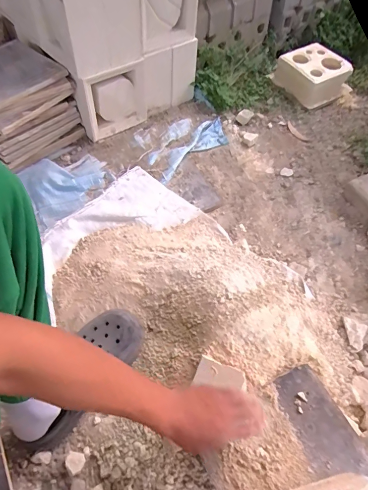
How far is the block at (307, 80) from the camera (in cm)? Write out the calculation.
Endpoints: (279, 56), (341, 94)
True size ~ 27.7 cm
Size in pixels = sqrt((341 - 279)**2 + (94 - 56)**2) = 73 px
Focal length ~ 340 px
Depth = focal length * true size / size in pixels = 340 * 27.7 / 73 = 129.0 cm
